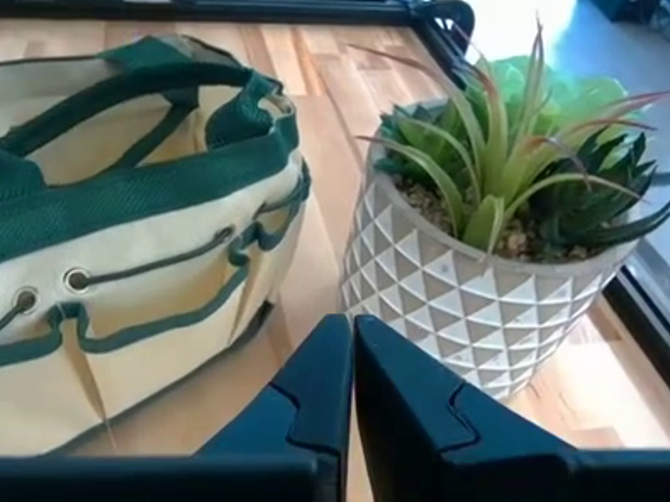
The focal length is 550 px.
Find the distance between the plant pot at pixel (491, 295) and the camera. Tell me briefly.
Looks like 23.4 cm.
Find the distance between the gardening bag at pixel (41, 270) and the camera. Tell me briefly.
Looks like 19.0 cm.
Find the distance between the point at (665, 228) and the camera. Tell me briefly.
Looks like 186.8 cm.
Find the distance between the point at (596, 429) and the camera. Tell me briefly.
Looks like 32.0 cm.
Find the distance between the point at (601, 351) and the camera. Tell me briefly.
Looks like 36.1 cm.
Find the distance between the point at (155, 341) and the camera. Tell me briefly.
Looks like 22.0 cm.
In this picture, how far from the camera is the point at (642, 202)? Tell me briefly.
It's roughly 23.9 cm from the lens.
